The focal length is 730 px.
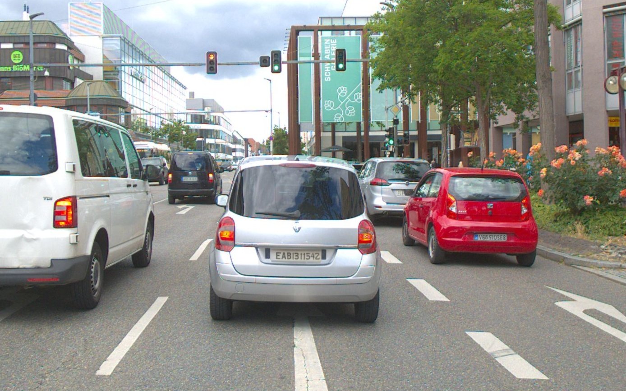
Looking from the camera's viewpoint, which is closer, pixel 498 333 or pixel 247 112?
pixel 498 333

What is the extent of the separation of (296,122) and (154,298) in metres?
56.8

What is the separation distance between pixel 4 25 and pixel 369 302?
80317mm

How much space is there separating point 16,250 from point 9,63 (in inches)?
3036

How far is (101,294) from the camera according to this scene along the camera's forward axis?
7659 millimetres

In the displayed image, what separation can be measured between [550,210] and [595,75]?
15.0 meters

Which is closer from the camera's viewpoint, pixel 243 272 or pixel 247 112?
pixel 243 272

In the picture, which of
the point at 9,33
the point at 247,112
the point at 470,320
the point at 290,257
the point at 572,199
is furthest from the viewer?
the point at 9,33

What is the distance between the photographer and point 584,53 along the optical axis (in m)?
30.1

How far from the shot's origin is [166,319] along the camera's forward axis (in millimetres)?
7063

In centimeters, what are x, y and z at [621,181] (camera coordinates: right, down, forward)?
(612, -26, 1461)

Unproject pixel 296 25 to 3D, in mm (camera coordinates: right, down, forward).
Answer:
(-1448, -14372, 64116)

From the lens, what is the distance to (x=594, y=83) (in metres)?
29.9

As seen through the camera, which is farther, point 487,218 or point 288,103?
point 288,103

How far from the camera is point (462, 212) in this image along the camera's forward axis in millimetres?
11168

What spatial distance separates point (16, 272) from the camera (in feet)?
21.0

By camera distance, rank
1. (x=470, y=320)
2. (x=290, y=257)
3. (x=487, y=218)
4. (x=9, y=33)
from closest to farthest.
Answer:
(x=290, y=257) < (x=470, y=320) < (x=487, y=218) < (x=9, y=33)

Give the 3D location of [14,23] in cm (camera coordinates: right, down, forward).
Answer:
(-3235, -1772, 7753)

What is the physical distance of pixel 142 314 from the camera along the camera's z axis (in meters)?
7.28

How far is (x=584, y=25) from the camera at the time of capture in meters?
30.0

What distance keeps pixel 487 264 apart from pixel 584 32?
21.8 meters

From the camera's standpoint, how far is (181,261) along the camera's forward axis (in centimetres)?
1099

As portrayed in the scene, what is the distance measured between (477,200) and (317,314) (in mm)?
4813
